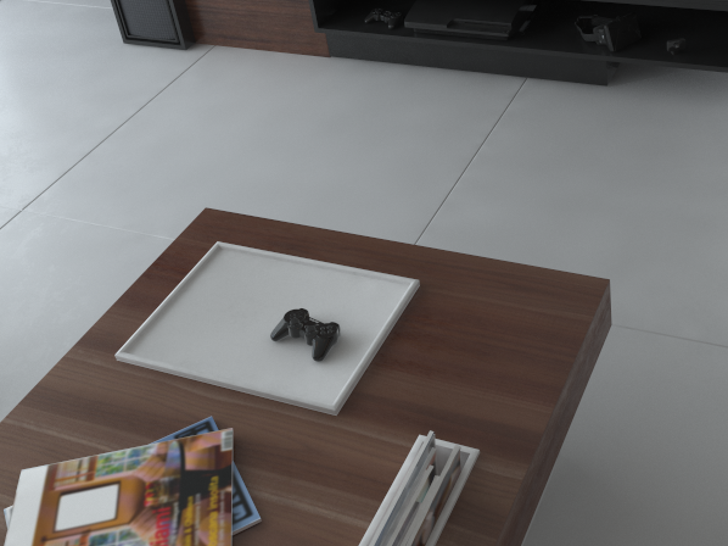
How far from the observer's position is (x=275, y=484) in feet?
5.07

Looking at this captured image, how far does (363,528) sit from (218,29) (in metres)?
2.25

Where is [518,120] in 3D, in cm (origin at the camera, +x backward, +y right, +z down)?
(-281, 41, -40)

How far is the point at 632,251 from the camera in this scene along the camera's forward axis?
7.62 feet

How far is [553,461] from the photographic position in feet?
5.26

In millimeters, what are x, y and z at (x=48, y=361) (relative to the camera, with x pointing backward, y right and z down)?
(-2358, -661, 180)

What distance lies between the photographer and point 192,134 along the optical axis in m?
3.00

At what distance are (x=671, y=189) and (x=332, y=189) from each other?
2.71 feet

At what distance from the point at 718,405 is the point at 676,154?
0.82 m

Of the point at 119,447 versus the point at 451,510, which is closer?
the point at 451,510

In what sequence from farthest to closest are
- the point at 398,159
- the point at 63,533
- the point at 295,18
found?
the point at 295,18 → the point at 398,159 → the point at 63,533

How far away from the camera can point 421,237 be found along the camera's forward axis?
248 cm

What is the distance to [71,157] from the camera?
3.01m

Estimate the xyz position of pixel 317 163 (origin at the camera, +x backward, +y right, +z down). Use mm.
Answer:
(-2790, -121, -283)

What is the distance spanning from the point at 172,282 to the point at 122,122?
1.31 meters

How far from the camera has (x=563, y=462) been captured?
1.92 meters

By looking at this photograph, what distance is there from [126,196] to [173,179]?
0.41 feet

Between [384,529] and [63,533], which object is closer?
[384,529]

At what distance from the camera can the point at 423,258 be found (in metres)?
1.87

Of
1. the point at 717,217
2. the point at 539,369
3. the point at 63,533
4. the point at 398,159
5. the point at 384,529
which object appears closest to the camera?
the point at 384,529

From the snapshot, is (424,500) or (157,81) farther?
(157,81)

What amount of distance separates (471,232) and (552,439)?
0.95 metres

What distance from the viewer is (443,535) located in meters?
1.43
